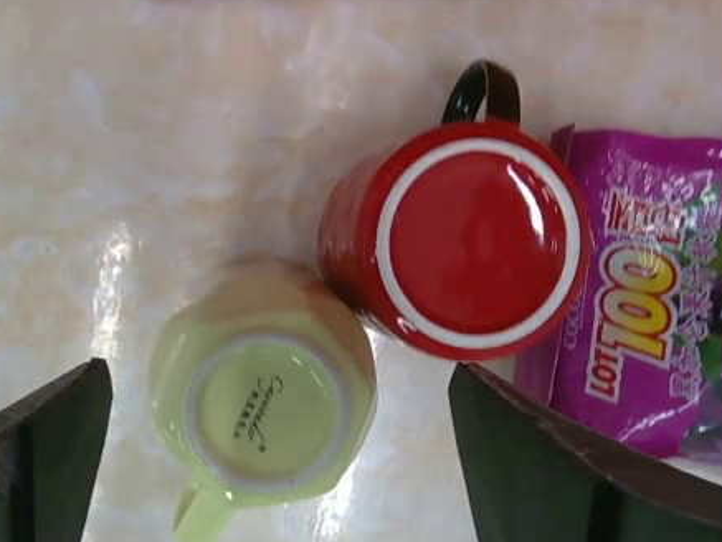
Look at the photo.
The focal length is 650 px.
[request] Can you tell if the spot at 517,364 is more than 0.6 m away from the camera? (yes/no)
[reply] no
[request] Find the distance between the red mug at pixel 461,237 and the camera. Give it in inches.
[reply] ~8.6 in
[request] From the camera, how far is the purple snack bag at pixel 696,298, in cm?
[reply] ~25.4 cm
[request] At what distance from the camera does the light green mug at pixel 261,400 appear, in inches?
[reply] ~7.2 in
